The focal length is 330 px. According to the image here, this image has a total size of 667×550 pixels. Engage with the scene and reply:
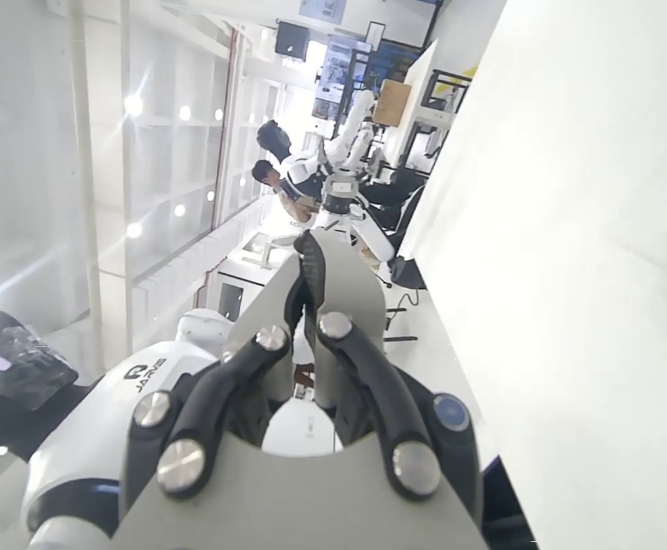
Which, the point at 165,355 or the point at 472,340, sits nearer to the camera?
the point at 472,340

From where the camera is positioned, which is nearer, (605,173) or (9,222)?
(605,173)

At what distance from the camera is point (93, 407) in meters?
0.416

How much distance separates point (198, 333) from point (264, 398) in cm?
61.0

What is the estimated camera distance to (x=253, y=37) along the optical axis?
453.2cm

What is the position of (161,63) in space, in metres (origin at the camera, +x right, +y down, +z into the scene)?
(-2.216, -2.748, 3.577)

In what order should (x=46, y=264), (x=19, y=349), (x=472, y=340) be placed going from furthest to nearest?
(x=46, y=264)
(x=19, y=349)
(x=472, y=340)

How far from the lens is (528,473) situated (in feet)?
0.847

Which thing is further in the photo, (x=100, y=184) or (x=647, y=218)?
(x=100, y=184)

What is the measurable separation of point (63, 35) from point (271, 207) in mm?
3925

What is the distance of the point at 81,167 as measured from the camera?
10.230ft

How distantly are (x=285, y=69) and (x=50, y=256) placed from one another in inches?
176.79

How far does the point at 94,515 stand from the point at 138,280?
16.084ft

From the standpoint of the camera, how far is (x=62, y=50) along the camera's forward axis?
260.9 cm

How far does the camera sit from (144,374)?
0.454 metres

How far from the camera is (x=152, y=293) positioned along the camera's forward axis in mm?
4439

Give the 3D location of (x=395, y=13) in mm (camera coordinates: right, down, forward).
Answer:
(891, -3774, 4227)

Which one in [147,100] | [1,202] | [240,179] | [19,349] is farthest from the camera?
[240,179]

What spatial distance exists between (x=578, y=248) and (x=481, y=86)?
18.53 inches

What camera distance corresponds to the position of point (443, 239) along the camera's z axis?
1.852ft

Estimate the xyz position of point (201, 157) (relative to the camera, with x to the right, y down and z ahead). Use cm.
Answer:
(-220.4, -199.6, 483.9)

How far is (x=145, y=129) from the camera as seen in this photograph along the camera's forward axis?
12.140ft

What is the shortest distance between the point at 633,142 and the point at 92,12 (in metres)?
4.257
